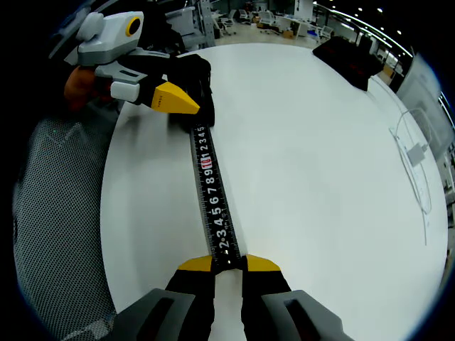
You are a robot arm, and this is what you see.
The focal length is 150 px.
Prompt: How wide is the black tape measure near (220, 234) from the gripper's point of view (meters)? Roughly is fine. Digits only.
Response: 0.02

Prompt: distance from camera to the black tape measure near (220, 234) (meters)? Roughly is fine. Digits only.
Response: 0.11

